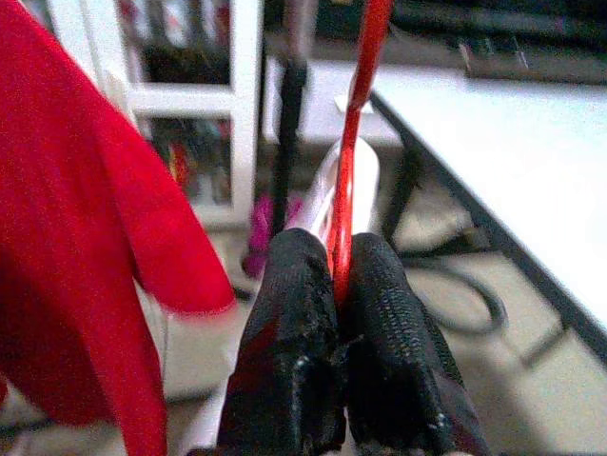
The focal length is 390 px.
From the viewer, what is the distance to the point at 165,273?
27.6 cm

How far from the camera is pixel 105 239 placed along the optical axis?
0.915 feet

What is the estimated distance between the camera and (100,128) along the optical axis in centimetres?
22.5

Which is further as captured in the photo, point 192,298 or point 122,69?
point 122,69

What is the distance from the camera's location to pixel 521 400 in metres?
0.849

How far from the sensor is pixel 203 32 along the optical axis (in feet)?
2.837

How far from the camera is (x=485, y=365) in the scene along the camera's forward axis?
0.905m

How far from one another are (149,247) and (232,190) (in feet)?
2.762

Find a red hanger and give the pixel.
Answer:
[352, 131]

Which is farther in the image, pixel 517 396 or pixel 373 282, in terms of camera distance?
pixel 517 396

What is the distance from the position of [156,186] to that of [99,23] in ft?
2.410

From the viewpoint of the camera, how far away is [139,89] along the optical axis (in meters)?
0.876

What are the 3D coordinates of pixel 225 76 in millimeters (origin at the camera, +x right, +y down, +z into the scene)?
(-188, -362, 918)

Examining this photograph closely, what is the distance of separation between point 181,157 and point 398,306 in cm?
102.7

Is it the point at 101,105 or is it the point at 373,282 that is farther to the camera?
the point at 101,105

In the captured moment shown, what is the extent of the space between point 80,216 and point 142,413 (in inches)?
9.16

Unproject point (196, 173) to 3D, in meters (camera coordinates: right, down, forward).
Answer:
(-0.291, -0.148, 1.046)

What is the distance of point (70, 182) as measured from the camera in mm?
249
